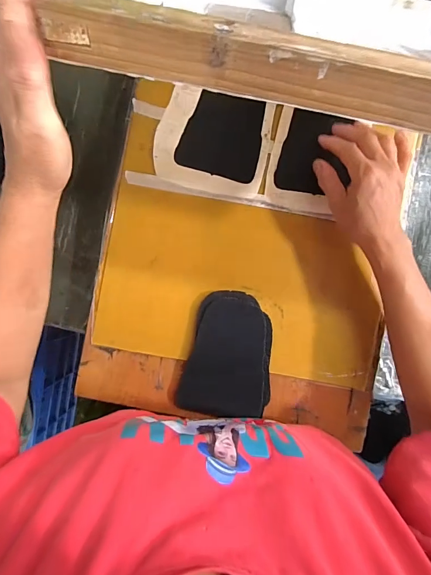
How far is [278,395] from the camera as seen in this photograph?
0.42m

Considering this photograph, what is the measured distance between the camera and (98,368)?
420 millimetres

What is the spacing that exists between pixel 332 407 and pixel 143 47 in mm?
410

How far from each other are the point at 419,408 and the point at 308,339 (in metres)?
0.13

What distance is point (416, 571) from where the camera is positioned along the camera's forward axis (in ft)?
0.71

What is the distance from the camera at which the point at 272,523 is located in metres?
0.23

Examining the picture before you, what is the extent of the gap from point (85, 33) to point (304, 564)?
0.35m

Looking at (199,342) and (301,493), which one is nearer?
(301,493)

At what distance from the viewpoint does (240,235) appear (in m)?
0.40

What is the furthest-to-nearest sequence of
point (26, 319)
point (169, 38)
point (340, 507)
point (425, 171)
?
1. point (425, 171)
2. point (26, 319)
3. point (340, 507)
4. point (169, 38)

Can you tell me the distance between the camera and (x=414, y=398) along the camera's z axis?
366mm

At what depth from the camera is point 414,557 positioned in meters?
0.22

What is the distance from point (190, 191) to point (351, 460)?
0.34m

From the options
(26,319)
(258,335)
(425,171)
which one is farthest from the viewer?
(425,171)

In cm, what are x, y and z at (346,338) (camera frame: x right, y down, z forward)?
(16.4, 6.3, 42.6)

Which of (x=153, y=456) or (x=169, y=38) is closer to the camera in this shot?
(x=169, y=38)

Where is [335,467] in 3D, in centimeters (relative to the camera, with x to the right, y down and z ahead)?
(10.3, 15.4, 29.3)

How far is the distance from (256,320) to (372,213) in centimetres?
17.1

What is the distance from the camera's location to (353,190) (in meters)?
0.36

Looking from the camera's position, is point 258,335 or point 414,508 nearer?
point 414,508

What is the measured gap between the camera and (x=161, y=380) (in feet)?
1.39

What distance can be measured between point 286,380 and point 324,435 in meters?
0.08

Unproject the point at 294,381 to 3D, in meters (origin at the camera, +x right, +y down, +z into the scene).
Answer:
(0.098, 0.116, 0.423)
